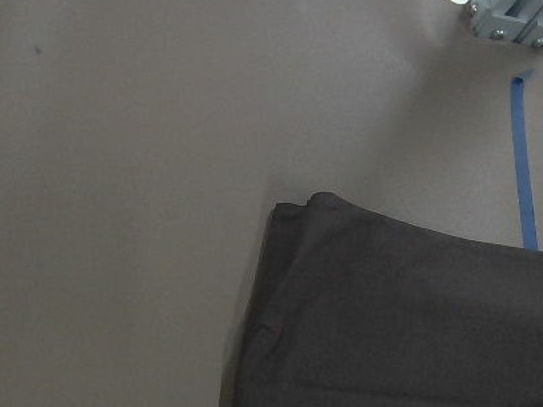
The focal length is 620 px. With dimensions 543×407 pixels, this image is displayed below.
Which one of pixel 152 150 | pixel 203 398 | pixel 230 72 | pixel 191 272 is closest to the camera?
pixel 203 398

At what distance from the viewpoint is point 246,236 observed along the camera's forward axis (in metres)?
0.359

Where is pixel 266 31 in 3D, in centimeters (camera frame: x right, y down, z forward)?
(-0.4, -11.5, 42.5)

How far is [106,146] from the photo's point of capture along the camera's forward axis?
364 millimetres

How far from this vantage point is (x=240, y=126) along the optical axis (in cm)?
39.0

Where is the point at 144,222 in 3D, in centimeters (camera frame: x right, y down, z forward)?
(-7.2, 1.1, 34.9)

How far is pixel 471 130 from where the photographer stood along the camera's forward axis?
0.426 metres

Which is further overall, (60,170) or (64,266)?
(60,170)

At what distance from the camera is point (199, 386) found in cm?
31.7

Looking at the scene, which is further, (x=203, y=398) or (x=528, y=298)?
(x=528, y=298)

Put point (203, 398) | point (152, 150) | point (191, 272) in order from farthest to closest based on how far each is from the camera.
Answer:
point (152, 150)
point (191, 272)
point (203, 398)

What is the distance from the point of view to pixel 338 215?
0.377 m

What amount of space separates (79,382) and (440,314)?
206 millimetres

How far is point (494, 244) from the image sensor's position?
39.2 cm

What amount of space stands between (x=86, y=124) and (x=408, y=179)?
202 mm

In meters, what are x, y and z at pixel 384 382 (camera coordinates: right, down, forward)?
(0.062, 0.098, 0.338)

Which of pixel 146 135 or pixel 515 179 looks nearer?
pixel 146 135

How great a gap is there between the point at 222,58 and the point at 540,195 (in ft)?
0.745

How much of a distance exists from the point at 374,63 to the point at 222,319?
8.26 inches

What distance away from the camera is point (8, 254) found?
325mm

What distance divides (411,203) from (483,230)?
4.9cm

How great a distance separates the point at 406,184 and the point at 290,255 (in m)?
0.093

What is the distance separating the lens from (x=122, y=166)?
0.361m
